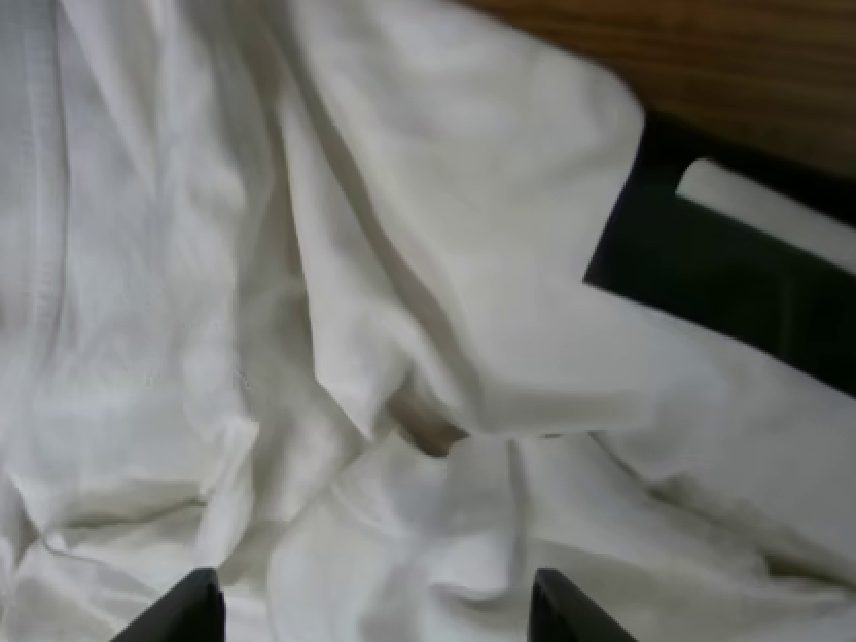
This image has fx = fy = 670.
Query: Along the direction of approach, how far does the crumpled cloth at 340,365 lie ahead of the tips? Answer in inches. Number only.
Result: 3.2
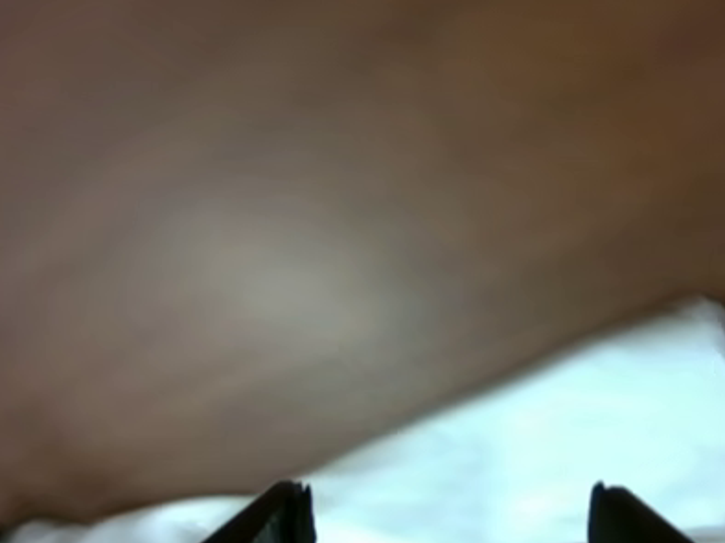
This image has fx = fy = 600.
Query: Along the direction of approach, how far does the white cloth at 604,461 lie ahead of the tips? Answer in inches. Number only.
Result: 4.7
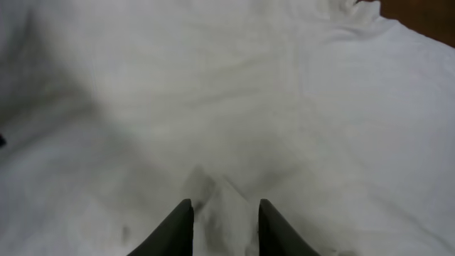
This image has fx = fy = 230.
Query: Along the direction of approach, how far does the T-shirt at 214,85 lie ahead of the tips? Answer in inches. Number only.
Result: 3.2
